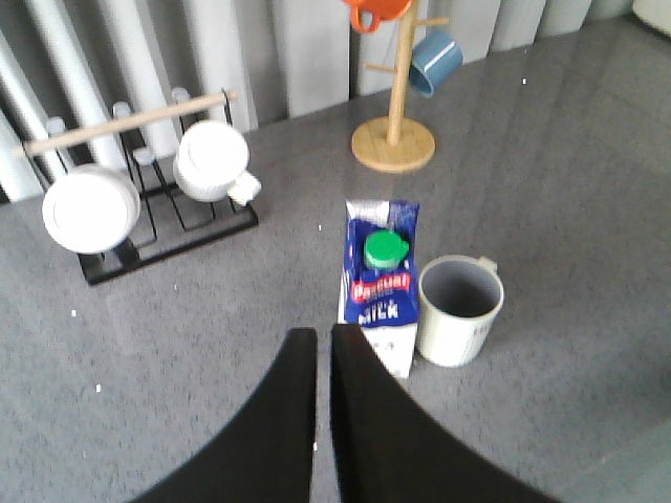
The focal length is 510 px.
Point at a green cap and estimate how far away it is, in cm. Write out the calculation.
Location: (385, 248)
Opposite edges: (364, 249), (408, 249)
Apparent span = 408 − 364 = 44 px
Real span ≈ 3.6 cm
Depth = focal length × real span / apparent span = 510 × 3.6 / 44 = 41.7 cm
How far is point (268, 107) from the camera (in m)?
0.866
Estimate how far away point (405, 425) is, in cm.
7.4
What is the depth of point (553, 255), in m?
0.651
